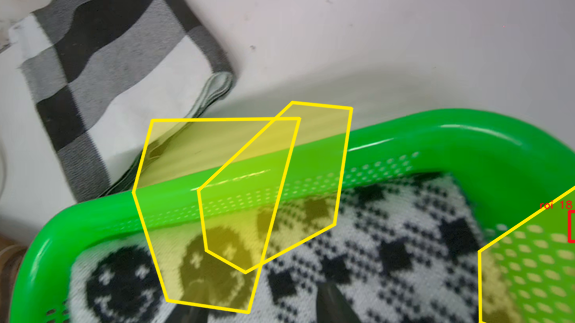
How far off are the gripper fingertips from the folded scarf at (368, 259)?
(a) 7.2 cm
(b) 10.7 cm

b

